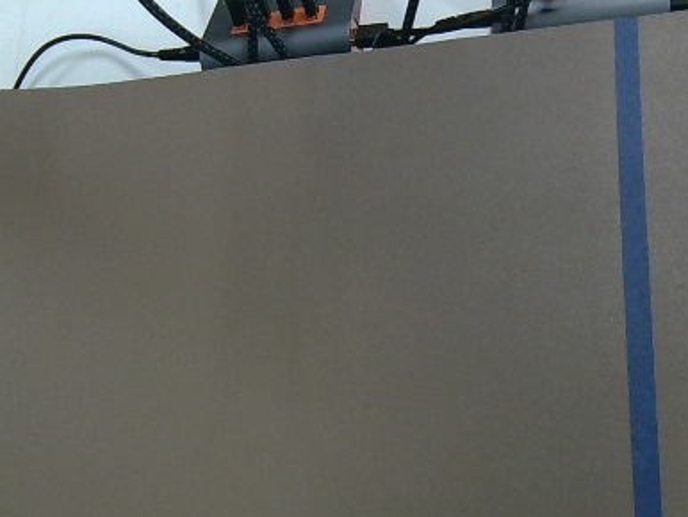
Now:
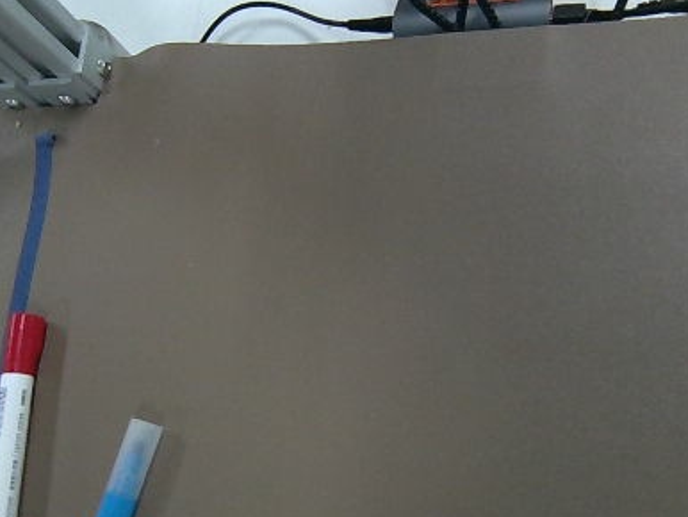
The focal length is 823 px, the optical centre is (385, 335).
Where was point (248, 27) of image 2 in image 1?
[67, 60]
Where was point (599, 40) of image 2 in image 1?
[368, 69]
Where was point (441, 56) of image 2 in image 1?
[219, 93]
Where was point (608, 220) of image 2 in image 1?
[376, 252]
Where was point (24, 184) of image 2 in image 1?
out of view
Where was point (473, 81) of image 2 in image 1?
[247, 116]
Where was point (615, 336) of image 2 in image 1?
[384, 369]
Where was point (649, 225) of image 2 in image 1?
[415, 255]
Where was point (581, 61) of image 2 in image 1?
[350, 91]
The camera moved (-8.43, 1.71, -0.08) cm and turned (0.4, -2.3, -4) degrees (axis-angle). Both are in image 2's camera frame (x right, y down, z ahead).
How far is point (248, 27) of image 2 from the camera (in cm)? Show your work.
In image 1: (67, 60)
Lens distortion: small
Corrected for the turn = (67, 60) rotated by (-0.4, 2.3, 4) degrees = (124, 50)
Parallax in x = 124 - 248 = -124 px
Pixels from centre = 124 - 385 = -261 px
Depth = (focal length * move right - pixels from centre * move ahead) / parallax = (823 * (-8.43) - (-261) * (-0.08)) / (-124) = (-6937.89 - 20.88) / (-124) = -6958.77 / (-124) = 56.1 cm
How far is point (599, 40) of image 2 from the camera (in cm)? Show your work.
In image 1: (368, 69)
Lens distortion: small
Corrected for the turn = (368, 69) rotated by (-0.4, 2.3, 4) degrees = (419, 76)
Parallax in x = 419 - 599 = -180 px
Pixels from centre = 419 - 385 = 34 px
Depth = (focal length * move right - pixels from centre * move ahead) / parallax = (823 * (-8.43) - 34 * (-0.08)) / (-180) = (-6937.89 - (-2.72)) / (-180) = -6935.17 / (-180) = 38.5 cm
